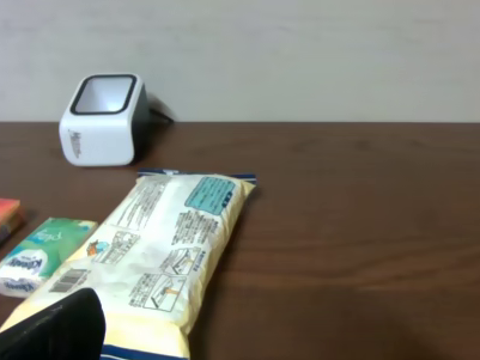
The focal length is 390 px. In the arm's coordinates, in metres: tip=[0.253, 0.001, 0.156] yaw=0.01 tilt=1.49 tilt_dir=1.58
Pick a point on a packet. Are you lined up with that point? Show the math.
Packet: at (28, 266)
Going straight down, the gripper lands: below the image
Offset right in the image ≈ -0.209 m
Offset up in the image ≈ 0.161 m
Image right, in the arm's axes = (cos(yaw), sin(yaw)) = (cos(0.01), sin(0.01)) = (1.000, 0.010)
Image up, in the arm's axes = (-sin(yaw), cos(yaw)) = (-0.010, 1.000)
Move = offset right · image right + offset up · image up = -0.209 · (1.000, 0.010) + 0.161 · (-0.010, 1.000) = (-0.211, 0.159) m
Target = tip + move = (0.253, 0.001) + (-0.211, 0.159) = (0.042, 0.160) m
Length of the move = √((-0.211)² + 0.159²) = 0.264 m
Lined up (within 0.02 m)? 0.264 ≥ 0.02, so no
